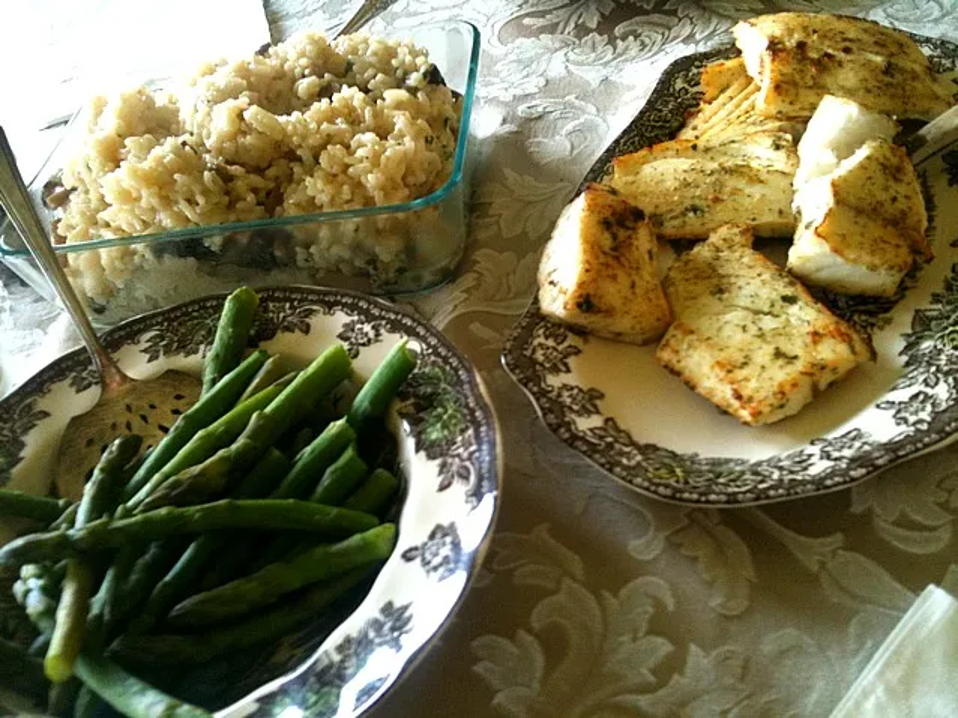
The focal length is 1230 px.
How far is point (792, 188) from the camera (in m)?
0.602
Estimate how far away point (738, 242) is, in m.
0.581
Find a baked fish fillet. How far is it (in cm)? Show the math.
Location: (751, 331)
Opposite edges: (670, 268), (823, 388)
Size in the image = sqrt((823 - 670)**2 + (388 - 268)**2) = 194 px
Actual size ~ 8.5 cm
Distance = focal length * actual size / size in the image = 1230 * 8.5 / 194 = 53.9 cm
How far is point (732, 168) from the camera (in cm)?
61.4
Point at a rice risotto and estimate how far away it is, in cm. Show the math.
Location: (259, 147)
Opposite edges: (66, 202), (457, 96)
Size in the image = sqrt((457 - 66)**2 + (202 - 96)**2) = 405 px
Actual size ~ 20.5 cm
Distance = focal length * actual size / size in the image = 1230 * 20.5 / 405 = 62.3 cm
